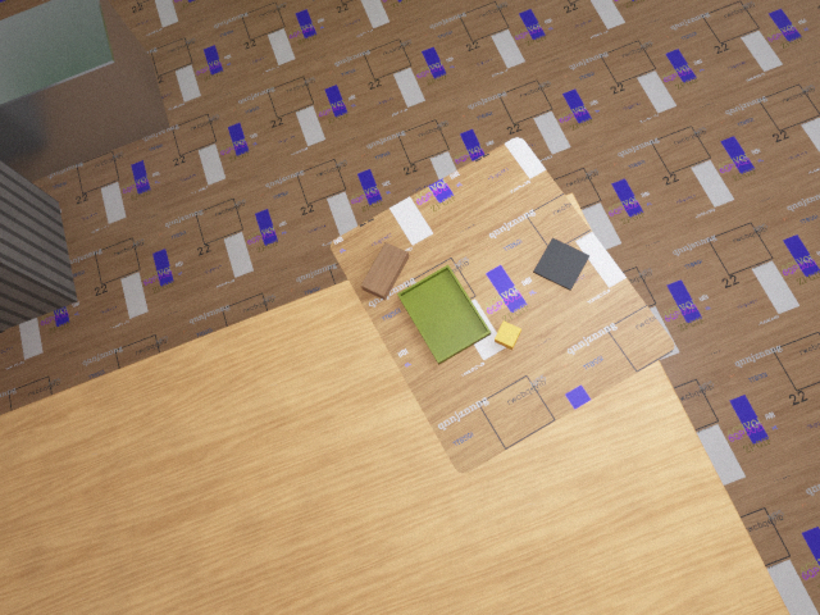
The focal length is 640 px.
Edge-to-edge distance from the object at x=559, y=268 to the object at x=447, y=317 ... 108 mm
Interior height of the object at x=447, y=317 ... 10 mm
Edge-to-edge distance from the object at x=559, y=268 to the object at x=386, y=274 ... 199 mm
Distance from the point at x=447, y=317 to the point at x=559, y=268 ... 190 mm
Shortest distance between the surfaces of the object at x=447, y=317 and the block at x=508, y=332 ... 9 mm
